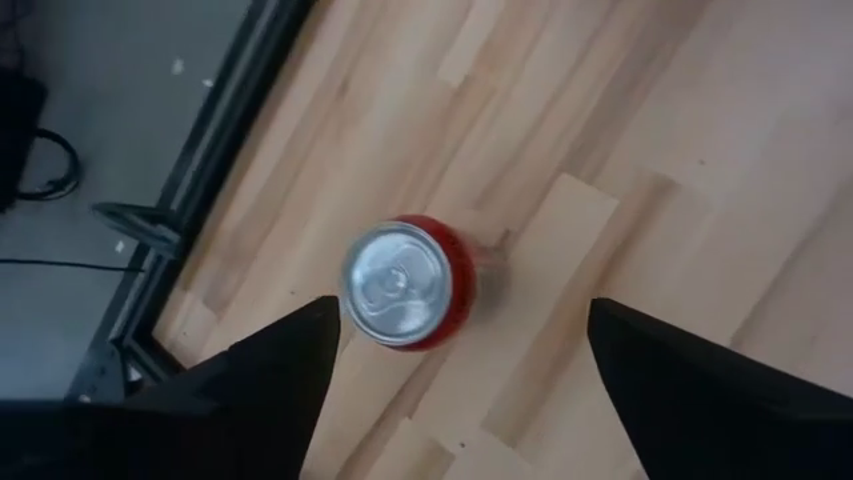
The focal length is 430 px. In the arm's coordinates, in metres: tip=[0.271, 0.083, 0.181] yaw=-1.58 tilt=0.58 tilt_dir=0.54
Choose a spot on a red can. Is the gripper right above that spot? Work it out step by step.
Red can: at (407, 283)
Where the gripper would land: (538, 309)
Error right in the image ≈ -0.044 m
Error up in the image ≈ 0.013 m
Image right, in the arm's axes = (cos(yaw), sin(yaw)) = (cos(-1.58), sin(-1.58)) = (-0.009, -1.000)
Image up, in the arm's axes = (-sin(yaw), cos(yaw)) = (1.000, -0.009)
Move = error right * image right + error up * image up = -0.044 * (-0.009, -1.000) + 0.013 * (1.000, -0.009) = (0.013, 0.044) m
New position = tip + move = (0.271, 0.083) + (0.013, 0.044) = (0.284, 0.127) m
Length of the move = sqrt(0.013^2 + 0.044^2) = 0.046 m
Lined up (within 0.02 m)? 0.046 >= 0.02, so no
